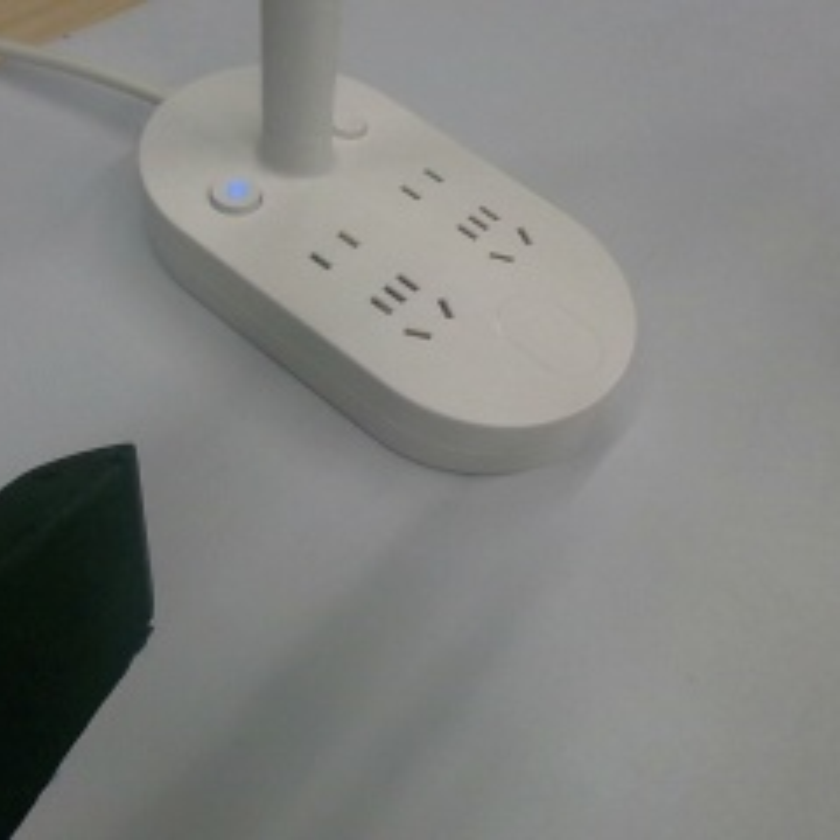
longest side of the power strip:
174 mm
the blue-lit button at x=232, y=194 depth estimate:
236 mm
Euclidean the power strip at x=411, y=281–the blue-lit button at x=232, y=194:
62 mm
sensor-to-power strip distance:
234 mm
